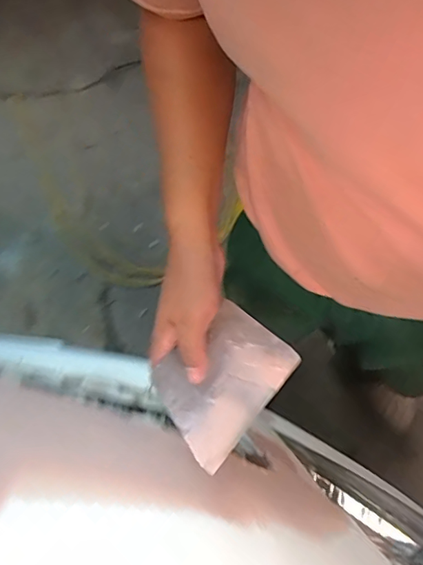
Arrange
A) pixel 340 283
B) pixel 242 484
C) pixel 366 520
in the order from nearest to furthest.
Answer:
pixel 340 283
pixel 242 484
pixel 366 520

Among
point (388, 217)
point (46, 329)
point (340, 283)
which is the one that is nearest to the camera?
point (388, 217)

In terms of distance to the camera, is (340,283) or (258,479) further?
(258,479)

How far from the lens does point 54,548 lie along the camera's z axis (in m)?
0.47

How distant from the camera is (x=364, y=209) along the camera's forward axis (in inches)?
13.41

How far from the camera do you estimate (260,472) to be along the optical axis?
513 mm

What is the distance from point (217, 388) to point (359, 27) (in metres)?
0.33

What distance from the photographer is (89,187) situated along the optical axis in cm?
153.7

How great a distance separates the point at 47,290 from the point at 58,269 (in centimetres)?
7.0

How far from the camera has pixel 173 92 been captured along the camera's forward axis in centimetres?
41.8

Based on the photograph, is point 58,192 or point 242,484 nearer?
point 242,484

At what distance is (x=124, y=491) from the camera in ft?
1.57

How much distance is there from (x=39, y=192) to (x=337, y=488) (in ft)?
4.40

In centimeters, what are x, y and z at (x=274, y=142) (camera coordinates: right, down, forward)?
(5.0, -11.2, 37.0)

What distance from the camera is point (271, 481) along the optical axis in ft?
1.68

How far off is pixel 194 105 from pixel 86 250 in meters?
1.10

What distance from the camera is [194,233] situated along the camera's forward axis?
43.2cm

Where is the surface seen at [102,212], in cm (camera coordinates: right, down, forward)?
(-35.8, -23.2, 153.4)

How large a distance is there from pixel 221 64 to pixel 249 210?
0.15 meters

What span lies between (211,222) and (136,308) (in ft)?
3.35

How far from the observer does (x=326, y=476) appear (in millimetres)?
713

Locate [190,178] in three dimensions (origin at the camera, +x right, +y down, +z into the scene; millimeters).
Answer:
(-20, -97, 434)

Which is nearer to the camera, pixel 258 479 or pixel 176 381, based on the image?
pixel 176 381
